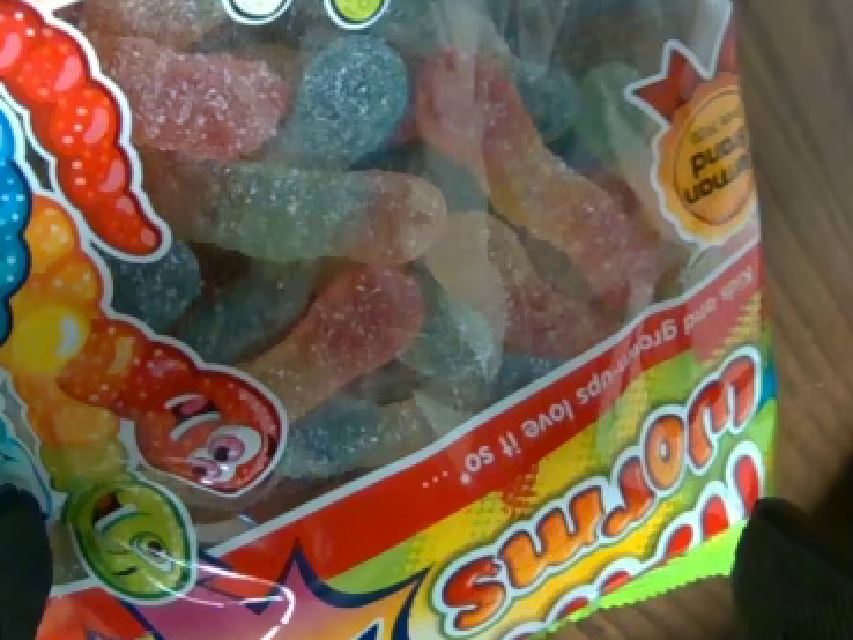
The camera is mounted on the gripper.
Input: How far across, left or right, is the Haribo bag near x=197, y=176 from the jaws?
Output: Left: 2.0 centimetres.
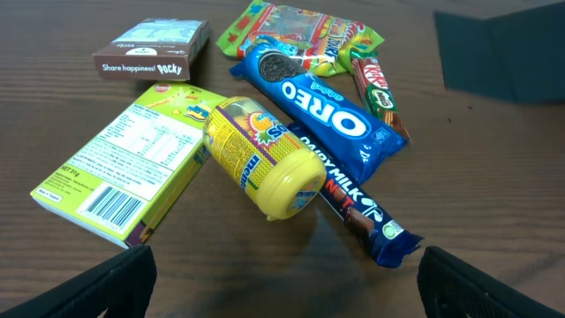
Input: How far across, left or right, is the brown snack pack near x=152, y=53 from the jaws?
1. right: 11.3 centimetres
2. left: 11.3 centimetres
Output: 2
